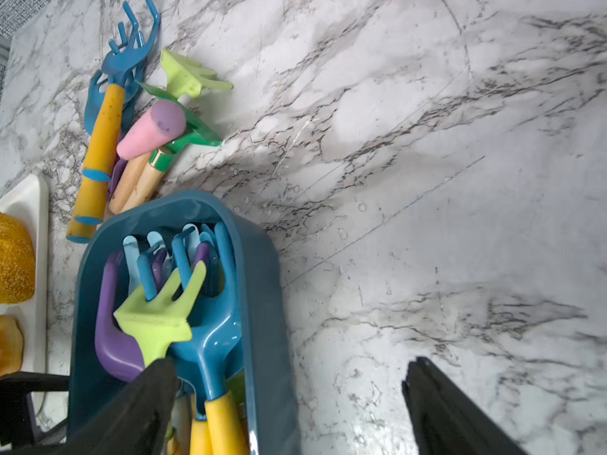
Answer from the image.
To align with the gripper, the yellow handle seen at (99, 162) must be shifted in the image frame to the right.
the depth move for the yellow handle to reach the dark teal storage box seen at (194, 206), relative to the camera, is closer
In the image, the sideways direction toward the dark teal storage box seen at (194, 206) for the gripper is left.
